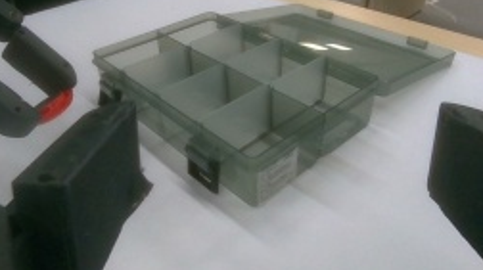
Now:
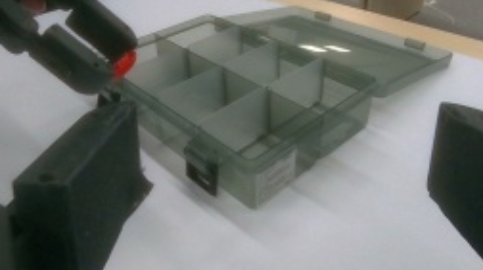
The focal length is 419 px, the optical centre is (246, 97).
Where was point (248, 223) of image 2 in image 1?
[249, 221]
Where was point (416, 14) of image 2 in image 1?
[418, 12]
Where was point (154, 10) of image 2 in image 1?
[155, 7]
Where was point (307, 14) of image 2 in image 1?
[309, 12]
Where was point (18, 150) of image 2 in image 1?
[19, 146]
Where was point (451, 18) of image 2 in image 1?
[453, 17]
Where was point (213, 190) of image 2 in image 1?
[215, 188]
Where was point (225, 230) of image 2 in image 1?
[226, 228]
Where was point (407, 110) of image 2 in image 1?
[409, 108]
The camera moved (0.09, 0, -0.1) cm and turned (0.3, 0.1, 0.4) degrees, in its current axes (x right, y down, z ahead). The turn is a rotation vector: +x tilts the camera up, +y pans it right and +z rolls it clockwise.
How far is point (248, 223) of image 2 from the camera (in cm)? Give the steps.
Match in image 1: (249, 221)
Lens distortion: small
Without the rotation = (249, 221) rotated by (-0.3, -0.1, -0.4) degrees = (249, 223)
Disparity in x = 249 - 248 = 1 px, too small to triangulate
Depth by eye: about 24.8 cm
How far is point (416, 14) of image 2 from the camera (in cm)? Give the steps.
Match in image 1: (418, 12)
Lens distortion: small
Without the rotation = (418, 12) rotated by (-0.3, -0.1, -0.4) degrees = (416, 13)
Disparity in y = 13 - 14 = -1 px, too small to triangulate
Depth by eye: about 226.2 cm
